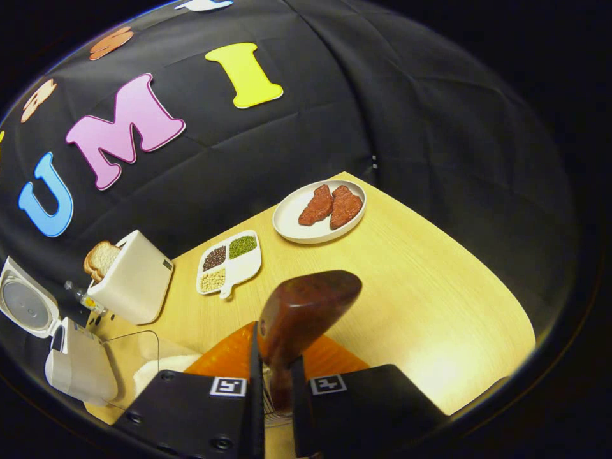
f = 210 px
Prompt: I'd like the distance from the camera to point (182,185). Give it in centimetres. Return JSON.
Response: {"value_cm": 50.2}

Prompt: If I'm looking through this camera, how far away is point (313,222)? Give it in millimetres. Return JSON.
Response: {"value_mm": 394}

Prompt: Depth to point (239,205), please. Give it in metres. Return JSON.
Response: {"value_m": 0.607}

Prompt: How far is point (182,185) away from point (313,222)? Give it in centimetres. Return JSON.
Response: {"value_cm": 40.6}

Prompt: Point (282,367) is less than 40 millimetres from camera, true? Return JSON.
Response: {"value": false}

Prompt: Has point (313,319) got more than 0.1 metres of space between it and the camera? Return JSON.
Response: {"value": false}

